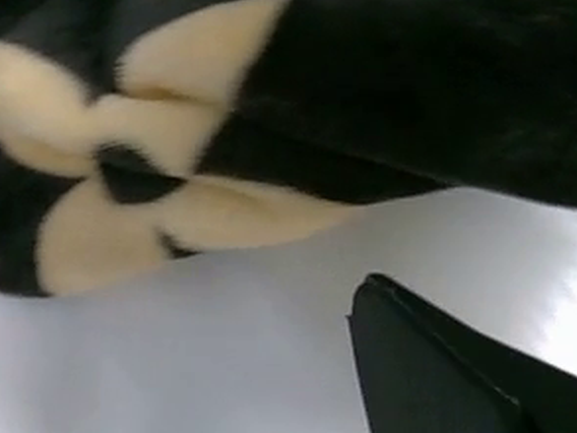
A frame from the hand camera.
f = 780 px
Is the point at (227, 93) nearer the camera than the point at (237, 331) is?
yes

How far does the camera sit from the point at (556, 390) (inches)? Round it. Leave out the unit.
4

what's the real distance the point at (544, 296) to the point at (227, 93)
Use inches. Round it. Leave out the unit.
3

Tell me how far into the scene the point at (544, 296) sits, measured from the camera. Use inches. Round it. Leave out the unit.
7

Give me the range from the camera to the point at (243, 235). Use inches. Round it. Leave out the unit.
7

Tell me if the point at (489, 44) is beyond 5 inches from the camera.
yes

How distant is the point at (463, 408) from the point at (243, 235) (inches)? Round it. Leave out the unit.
4

